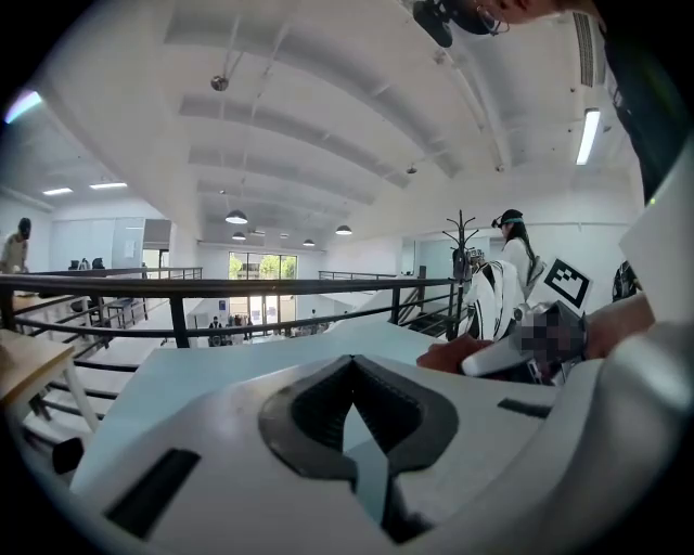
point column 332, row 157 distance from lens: 135.0 in
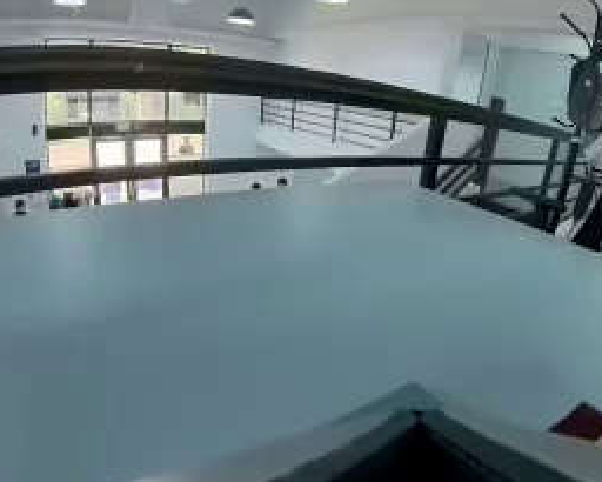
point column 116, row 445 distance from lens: 8.3 in
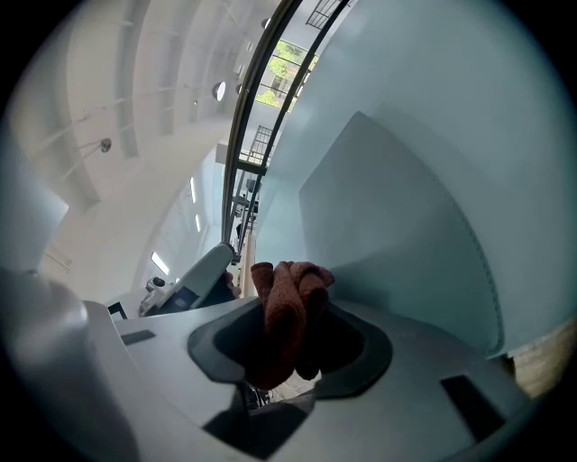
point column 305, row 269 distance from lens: 3.7 in
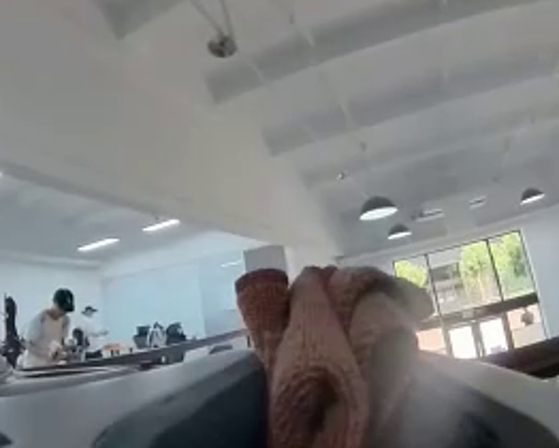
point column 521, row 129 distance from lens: 166.3 in
